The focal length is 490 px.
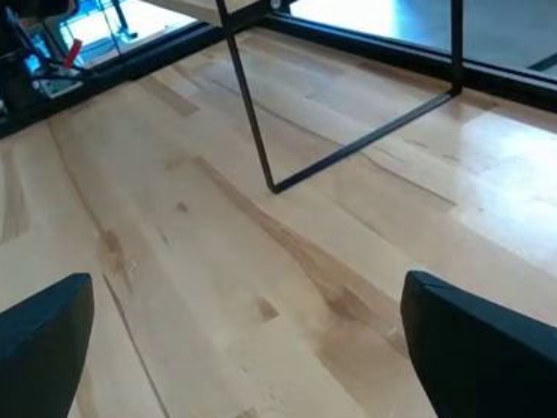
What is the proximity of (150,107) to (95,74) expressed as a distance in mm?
162

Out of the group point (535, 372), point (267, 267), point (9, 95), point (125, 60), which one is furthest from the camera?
point (125, 60)

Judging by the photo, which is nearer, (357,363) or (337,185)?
(357,363)

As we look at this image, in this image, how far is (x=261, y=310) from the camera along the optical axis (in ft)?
1.008

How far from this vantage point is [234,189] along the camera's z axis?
420mm

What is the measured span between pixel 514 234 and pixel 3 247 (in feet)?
1.359

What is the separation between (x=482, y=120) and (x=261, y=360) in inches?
10.86

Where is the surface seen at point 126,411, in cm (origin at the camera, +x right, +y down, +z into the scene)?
(-8.7, 11.6, 26.5)

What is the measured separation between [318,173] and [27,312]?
1.138ft

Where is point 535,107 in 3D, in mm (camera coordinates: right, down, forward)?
(203, -81, 422)

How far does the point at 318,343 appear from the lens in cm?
28.1

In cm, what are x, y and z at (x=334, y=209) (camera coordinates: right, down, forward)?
(4.0, 0.0, 37.2)

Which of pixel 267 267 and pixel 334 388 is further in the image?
pixel 267 267

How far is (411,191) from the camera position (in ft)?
1.218

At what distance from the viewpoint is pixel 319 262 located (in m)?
0.330

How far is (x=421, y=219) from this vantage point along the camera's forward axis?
346 mm

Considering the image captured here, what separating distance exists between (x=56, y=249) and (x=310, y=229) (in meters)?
0.223

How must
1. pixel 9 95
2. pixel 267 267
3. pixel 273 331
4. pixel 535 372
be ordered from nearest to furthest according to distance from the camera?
pixel 535 372 → pixel 273 331 → pixel 267 267 → pixel 9 95

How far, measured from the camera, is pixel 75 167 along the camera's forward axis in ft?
1.711

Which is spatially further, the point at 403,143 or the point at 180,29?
the point at 180,29

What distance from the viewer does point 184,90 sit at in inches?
24.53

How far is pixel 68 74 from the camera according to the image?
70.5 centimetres

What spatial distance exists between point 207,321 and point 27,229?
0.240m
